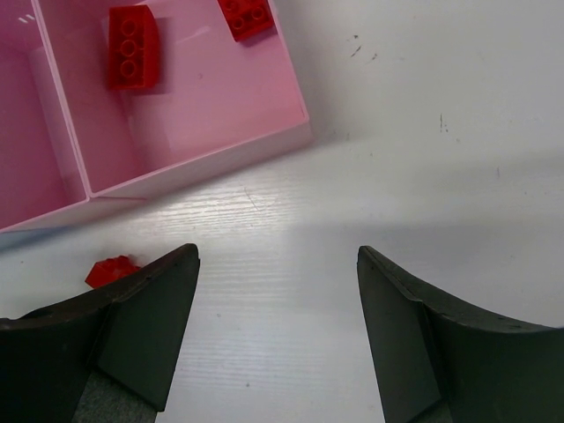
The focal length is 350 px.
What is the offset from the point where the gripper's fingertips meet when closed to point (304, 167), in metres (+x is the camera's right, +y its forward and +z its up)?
(0.017, 0.124, 0.051)

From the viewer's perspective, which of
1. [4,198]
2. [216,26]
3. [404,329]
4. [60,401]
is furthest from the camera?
[216,26]

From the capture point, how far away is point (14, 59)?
0.29 m

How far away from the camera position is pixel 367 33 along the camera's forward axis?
265 millimetres

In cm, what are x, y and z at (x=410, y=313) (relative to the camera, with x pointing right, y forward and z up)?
(2.9, 8.4, -2.5)

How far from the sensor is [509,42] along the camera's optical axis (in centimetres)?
25.2

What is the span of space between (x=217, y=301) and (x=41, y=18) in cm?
23.4

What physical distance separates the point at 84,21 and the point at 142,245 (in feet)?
0.60

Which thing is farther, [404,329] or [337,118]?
[337,118]

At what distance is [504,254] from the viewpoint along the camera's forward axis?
254 millimetres

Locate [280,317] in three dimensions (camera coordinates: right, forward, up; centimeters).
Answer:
(-0.7, 27.8, -8.7)

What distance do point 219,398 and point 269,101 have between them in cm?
24.7

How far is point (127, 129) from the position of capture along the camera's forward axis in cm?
28.3

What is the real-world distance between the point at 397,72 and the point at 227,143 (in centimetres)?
14.3

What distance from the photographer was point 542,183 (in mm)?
250

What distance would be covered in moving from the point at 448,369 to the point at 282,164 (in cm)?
22.5

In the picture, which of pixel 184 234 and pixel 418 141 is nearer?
pixel 418 141

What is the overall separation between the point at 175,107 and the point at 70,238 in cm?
15.0

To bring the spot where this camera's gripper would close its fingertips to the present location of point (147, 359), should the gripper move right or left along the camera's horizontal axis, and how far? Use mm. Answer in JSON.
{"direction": "left", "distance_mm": 35}

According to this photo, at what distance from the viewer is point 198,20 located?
0.918 feet

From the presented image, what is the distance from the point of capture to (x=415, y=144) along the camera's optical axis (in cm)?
26.2

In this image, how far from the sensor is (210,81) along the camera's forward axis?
27.9cm

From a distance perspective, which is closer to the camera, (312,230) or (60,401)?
(60,401)

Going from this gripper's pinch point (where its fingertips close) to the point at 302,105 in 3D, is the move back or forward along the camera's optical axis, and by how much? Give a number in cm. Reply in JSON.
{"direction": "forward", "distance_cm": 5.5}

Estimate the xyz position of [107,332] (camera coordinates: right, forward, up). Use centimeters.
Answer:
(-4.1, 7.7, -2.8)

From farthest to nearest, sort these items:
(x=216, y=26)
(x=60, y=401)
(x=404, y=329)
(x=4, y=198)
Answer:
(x=216, y=26) > (x=4, y=198) > (x=404, y=329) > (x=60, y=401)

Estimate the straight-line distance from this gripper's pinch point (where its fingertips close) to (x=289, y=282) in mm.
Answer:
134
